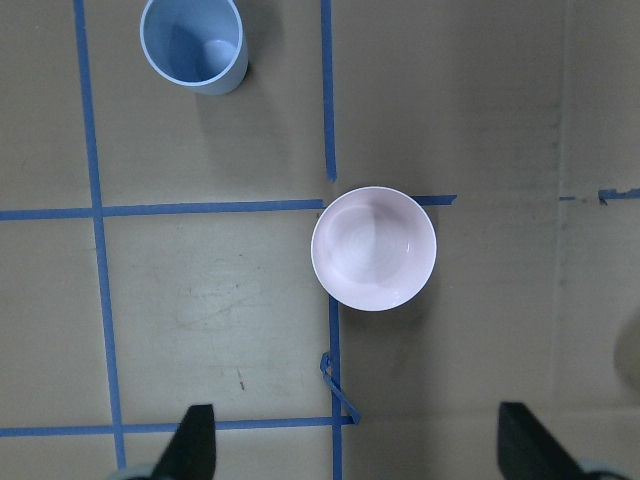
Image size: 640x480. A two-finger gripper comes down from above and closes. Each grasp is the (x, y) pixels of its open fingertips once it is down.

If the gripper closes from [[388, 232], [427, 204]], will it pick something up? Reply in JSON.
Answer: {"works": true}

